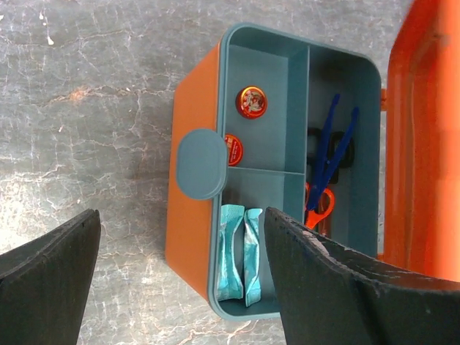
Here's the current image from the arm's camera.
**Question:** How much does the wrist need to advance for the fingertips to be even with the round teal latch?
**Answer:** 5.9cm

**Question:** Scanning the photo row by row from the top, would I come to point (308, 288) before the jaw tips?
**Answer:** no

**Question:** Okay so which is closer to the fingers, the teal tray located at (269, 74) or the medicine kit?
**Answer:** the medicine kit

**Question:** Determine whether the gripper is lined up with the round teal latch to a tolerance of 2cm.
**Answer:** no

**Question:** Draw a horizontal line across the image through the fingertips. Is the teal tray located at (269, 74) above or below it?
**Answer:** above

